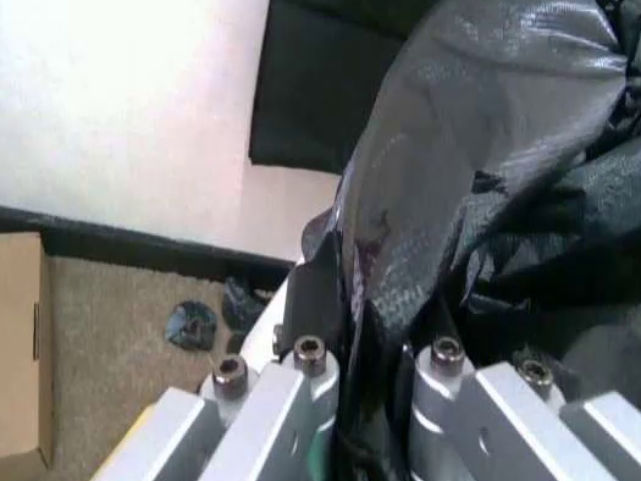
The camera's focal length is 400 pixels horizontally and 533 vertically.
Query: Looking at this photo, what's the depth of pixel (44, 398)?
Result: roughly 37.8 cm
Query: Is pixel (25, 344) nearer to the camera than pixel (278, 442), or the other way round?
Result: pixel (278, 442)
Query: Depth check: is pixel (546, 248) in front of pixel (192, 355) from the camera's point of view?
Result: yes
Query: Along the viewing direction, how far away is pixel (355, 209)?
Result: roughly 11.3 cm
Query: Guess how far pixel (86, 183) is from the lens.
Result: roughly 43.4 cm
Query: Calculate the distance from pixel (25, 344) to pixel (192, 355).
Result: roughly 17.2 cm
Query: How far off is pixel (355, 209) from pixel (44, 398)?
Result: roughly 40.3 cm
Query: distance from pixel (278, 442) to pixel (546, 248)?
Result: roughly 9.8 cm
